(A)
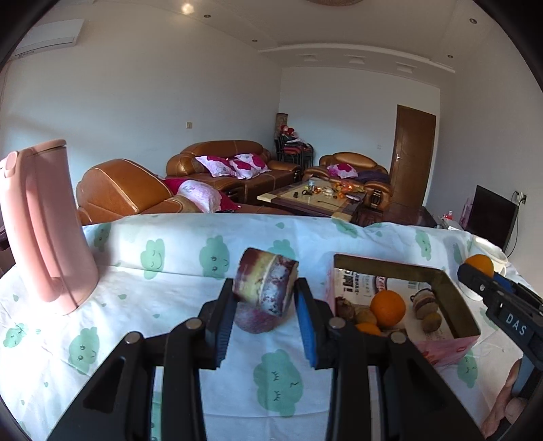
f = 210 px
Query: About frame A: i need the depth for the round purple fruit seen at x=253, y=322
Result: about 0.2 m
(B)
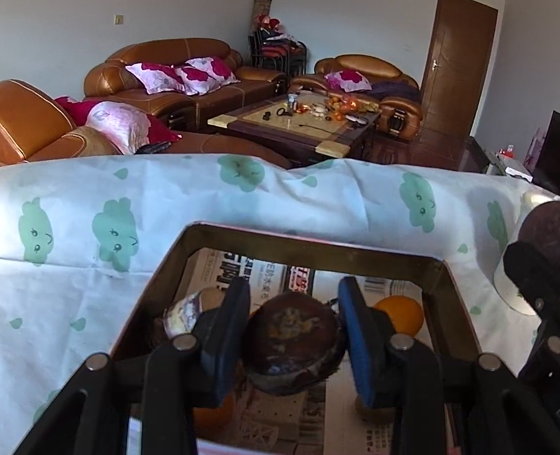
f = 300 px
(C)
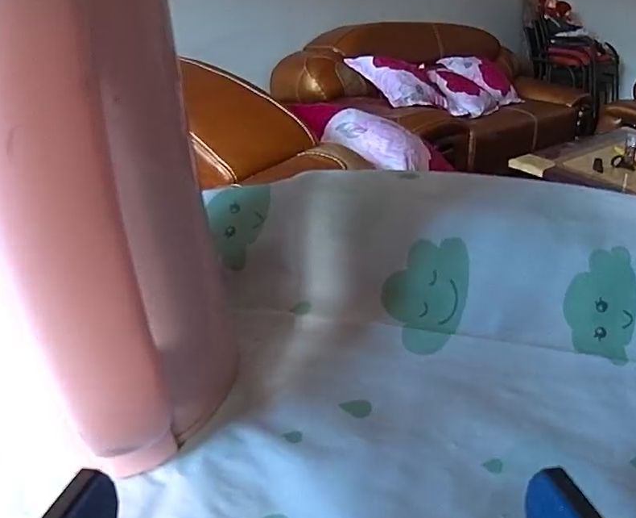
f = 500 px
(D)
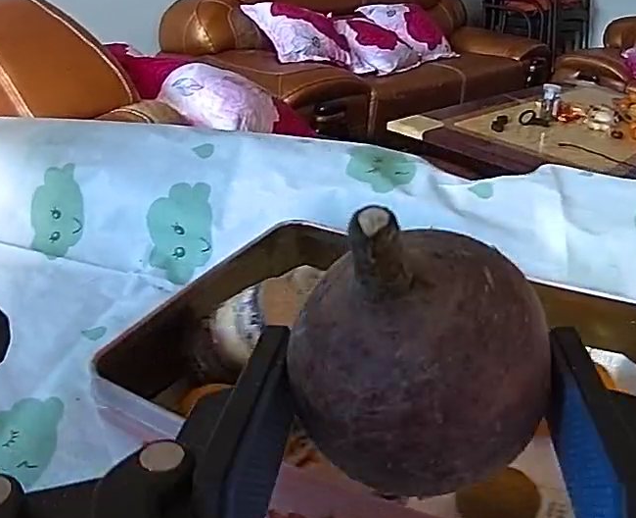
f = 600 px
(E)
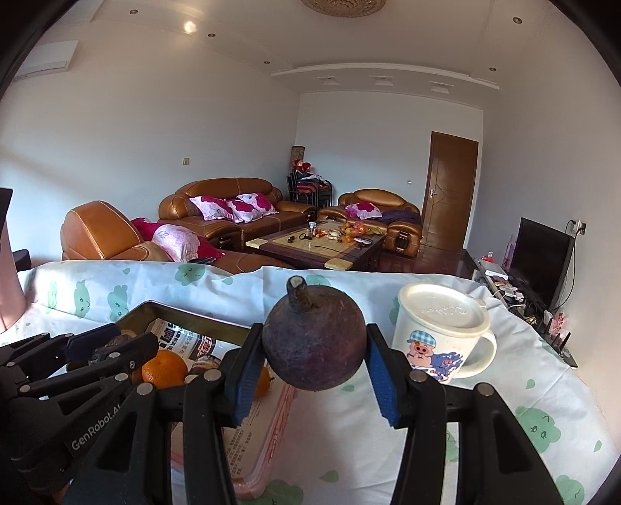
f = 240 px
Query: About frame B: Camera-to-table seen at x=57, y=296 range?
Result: about 0.2 m
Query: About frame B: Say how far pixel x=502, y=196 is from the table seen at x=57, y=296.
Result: about 0.5 m
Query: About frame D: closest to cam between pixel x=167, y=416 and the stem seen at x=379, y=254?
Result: the stem seen at x=379, y=254
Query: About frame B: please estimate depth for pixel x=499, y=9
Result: about 2.5 m
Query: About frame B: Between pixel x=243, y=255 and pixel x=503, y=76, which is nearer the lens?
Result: pixel x=243, y=255
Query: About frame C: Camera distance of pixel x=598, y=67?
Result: about 3.3 m
